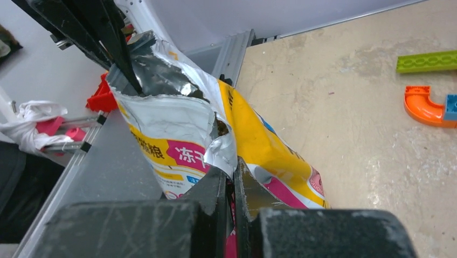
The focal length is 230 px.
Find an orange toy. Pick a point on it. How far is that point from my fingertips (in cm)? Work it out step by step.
Where the fingertips would meet: at (229, 173), depth ~ 14.8 cm
Orange toy: at (424, 110), depth ~ 34.7 cm
Ahead = object depth - fingertip depth = 34.7 - 14.8 = 19.9 cm
Right of the fingertips ~ 29.0 cm
Down from the fingertips ~ -5.9 cm
Straight-line distance = sqrt(ahead**2 + right**2 + down**2) = sqrt(19.9**2 + 29.0**2 + (-5.9)**2) = 35.7 cm
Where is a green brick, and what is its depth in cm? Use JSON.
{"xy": [438, 61], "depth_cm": 36.6}
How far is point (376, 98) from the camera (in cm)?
40.6
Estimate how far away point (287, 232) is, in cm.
3.1
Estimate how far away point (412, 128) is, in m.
0.354
